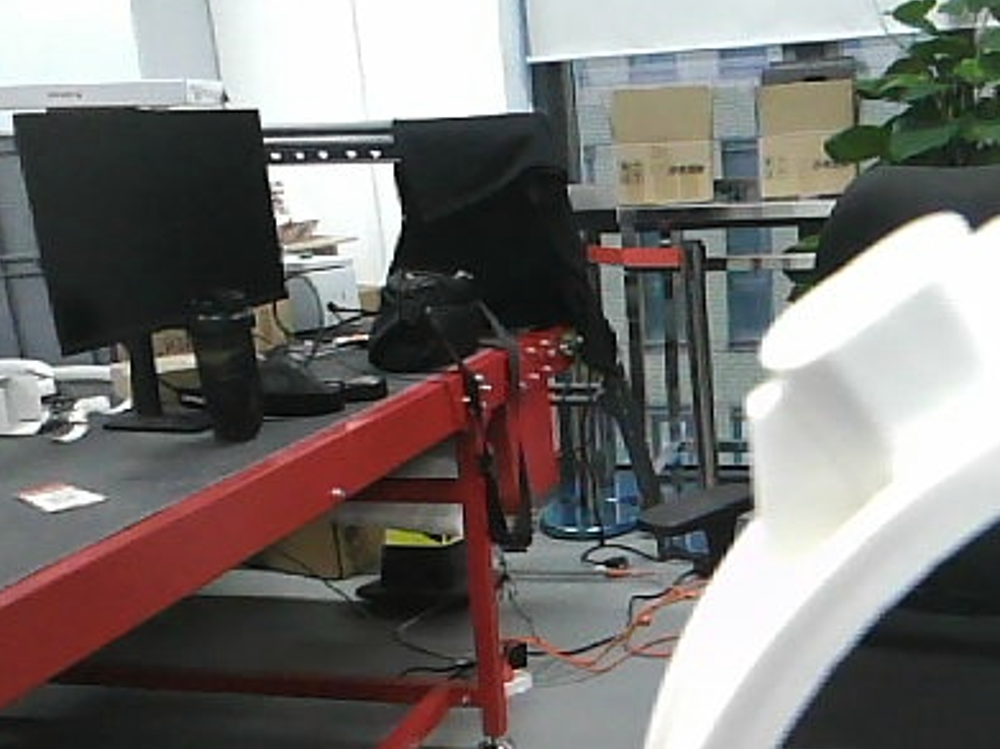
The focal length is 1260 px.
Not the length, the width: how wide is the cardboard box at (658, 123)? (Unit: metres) Approx. 0.26 metres
